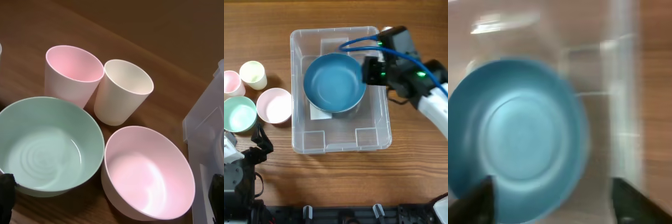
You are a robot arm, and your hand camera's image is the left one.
Q1. If you measured straight from pixel 136,87 to the pink bowl located at 147,174 with a ruler, what would you get? (in inches) Digits only.
A1. 5.2

Q2. If you measured straight from pixel 41,51 to pixel 15,66 with a ruler, what would you get? (in inches) Digits only.
A2. 2.9

Q3. If you measured straight from pixel 184,16 to pixel 105,28 with a ruler, what would you get? (in inches) Digits only.
A3. 8.6

